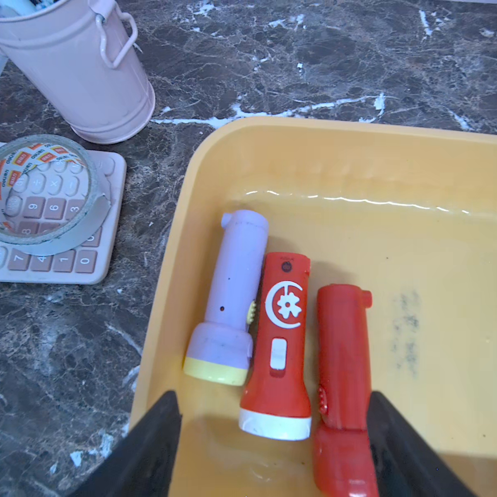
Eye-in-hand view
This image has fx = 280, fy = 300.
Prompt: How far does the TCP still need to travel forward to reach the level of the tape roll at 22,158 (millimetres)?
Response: 180 mm

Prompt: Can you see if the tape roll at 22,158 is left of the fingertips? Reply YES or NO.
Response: YES

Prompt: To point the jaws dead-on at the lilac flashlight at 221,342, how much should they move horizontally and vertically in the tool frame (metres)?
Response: Left: 0.034 m / down: 0.047 m

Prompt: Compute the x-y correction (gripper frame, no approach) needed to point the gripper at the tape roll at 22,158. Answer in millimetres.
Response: Left: 212 mm / up: 45 mm

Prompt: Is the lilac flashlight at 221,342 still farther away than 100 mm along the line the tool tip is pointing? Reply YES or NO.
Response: NO

